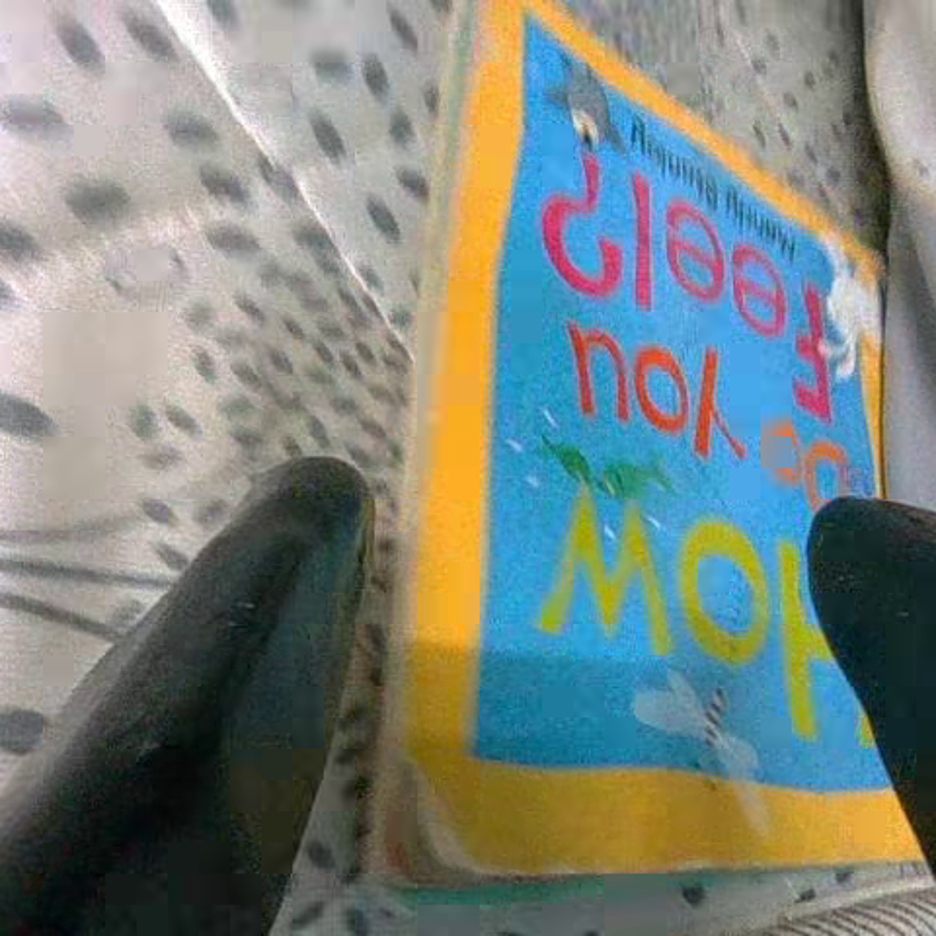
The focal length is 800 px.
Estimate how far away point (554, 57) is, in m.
0.172
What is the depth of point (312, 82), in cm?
13.8
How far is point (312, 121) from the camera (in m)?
0.136
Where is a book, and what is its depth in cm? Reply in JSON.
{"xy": [623, 701], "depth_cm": 13.5}
